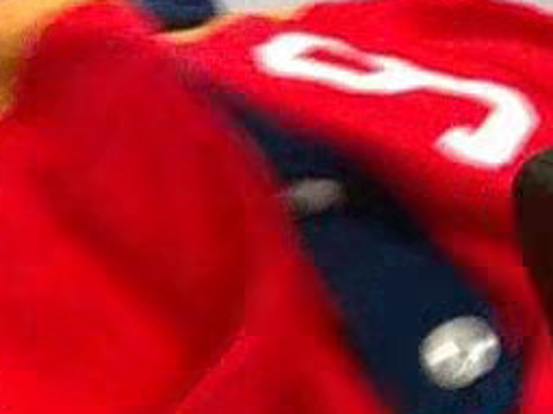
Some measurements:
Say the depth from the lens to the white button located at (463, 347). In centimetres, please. 19.8 centimetres
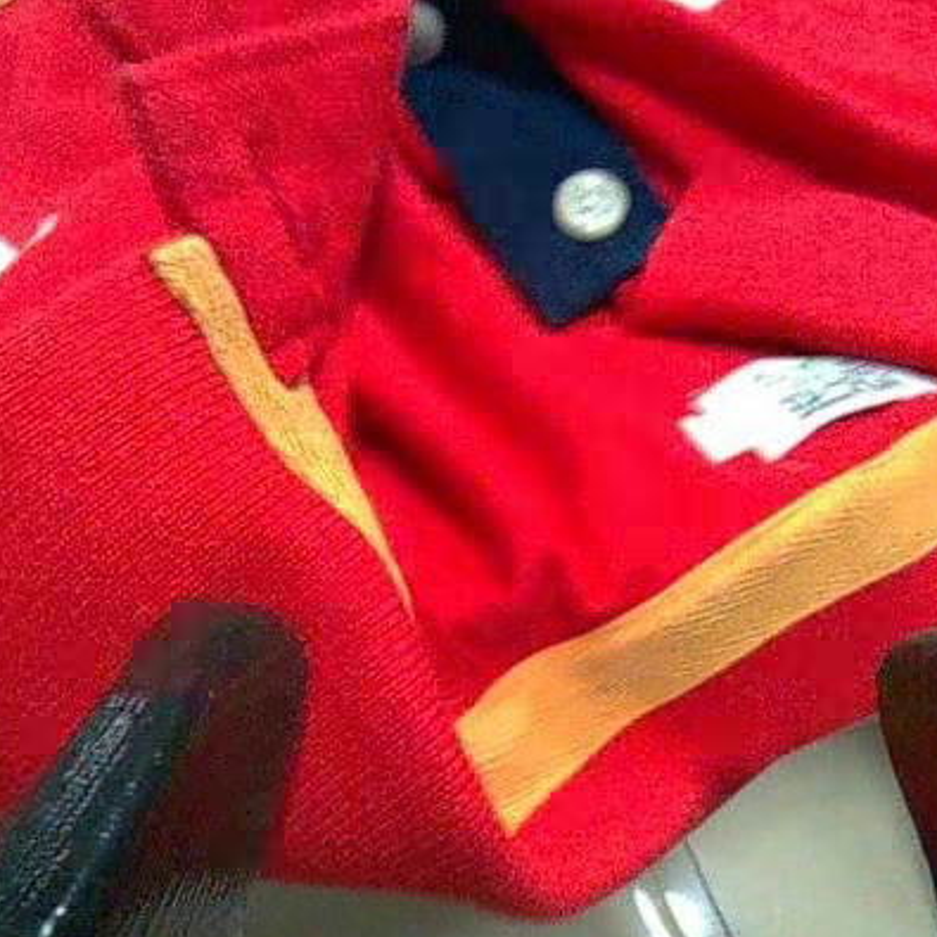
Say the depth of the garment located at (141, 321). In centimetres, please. 10.5 centimetres
